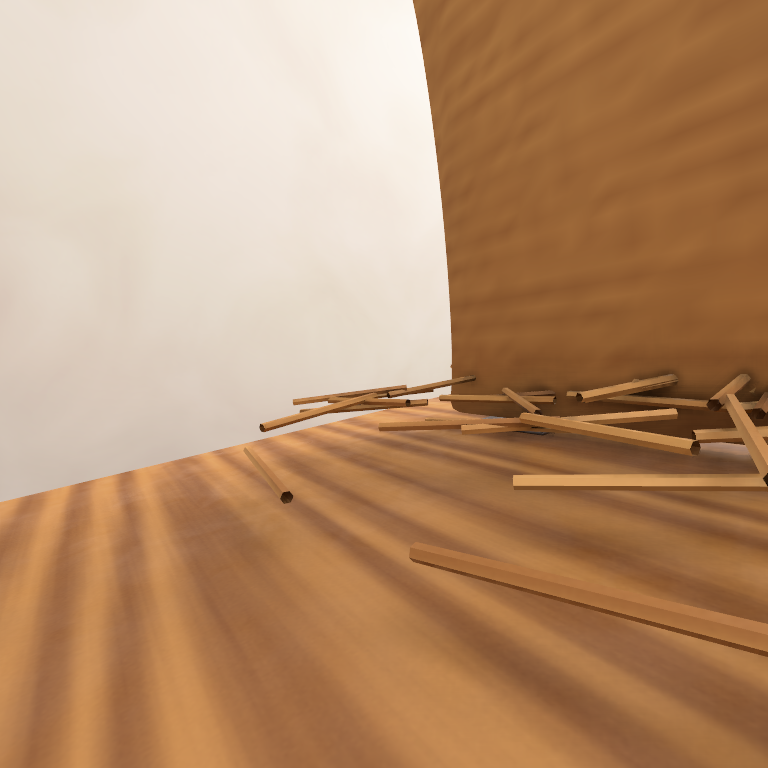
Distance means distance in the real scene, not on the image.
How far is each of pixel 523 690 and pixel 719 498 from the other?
169 mm

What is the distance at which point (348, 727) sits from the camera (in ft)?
0.414

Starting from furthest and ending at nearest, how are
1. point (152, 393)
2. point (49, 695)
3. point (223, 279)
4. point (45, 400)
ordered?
1. point (223, 279)
2. point (152, 393)
3. point (45, 400)
4. point (49, 695)

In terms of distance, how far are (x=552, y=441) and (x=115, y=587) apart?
30.7 centimetres

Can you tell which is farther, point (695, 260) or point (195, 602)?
point (695, 260)

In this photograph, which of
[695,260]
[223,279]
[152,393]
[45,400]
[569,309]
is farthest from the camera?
[223,279]

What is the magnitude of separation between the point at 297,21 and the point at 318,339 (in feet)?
2.633

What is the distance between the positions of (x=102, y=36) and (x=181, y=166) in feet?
0.886

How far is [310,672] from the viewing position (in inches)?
5.85

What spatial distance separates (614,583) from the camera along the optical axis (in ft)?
0.575

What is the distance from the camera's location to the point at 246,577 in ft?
0.706

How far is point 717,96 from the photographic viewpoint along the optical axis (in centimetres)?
26.2

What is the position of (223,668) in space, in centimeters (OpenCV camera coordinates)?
(-5.4, 9.5, 15.6)

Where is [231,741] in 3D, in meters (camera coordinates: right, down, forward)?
(-0.041, 0.097, 0.126)

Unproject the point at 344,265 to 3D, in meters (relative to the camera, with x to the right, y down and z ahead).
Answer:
(-0.108, -0.324, 1.269)

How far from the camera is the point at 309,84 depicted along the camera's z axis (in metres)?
1.199

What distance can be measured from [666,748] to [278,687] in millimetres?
105

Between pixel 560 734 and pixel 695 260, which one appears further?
pixel 695 260

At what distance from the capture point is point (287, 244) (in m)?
1.178

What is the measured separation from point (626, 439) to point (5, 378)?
1.063 metres

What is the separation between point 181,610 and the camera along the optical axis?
0.194 metres

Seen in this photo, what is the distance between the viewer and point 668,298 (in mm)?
303

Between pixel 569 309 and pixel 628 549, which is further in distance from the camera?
pixel 569 309
